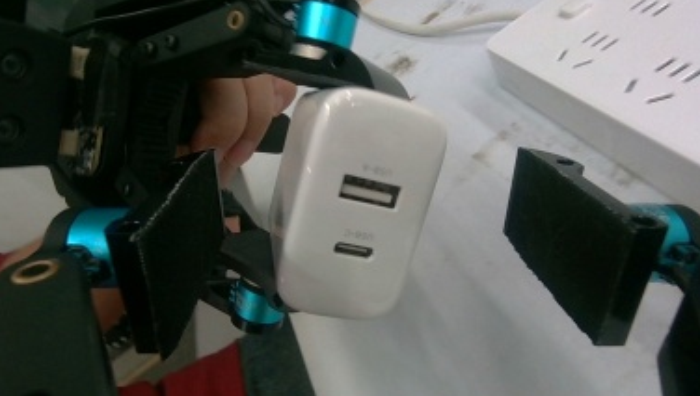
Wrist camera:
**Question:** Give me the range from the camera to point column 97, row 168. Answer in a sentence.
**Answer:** The camera is separated from point column 97, row 168 by 13.7 cm.

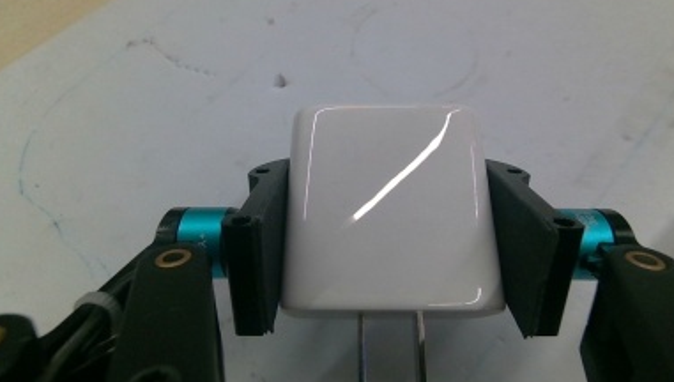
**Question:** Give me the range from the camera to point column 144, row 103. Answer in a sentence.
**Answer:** The camera is separated from point column 144, row 103 by 15.1 cm.

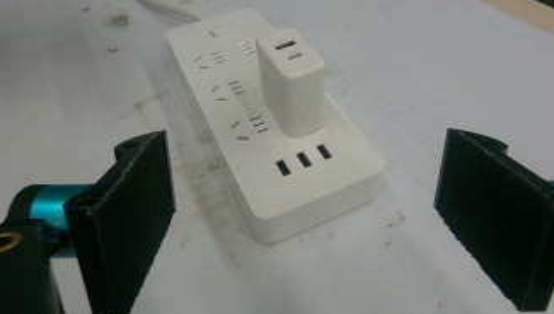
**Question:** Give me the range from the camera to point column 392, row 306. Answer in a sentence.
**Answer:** The camera is separated from point column 392, row 306 by 19.2 cm.

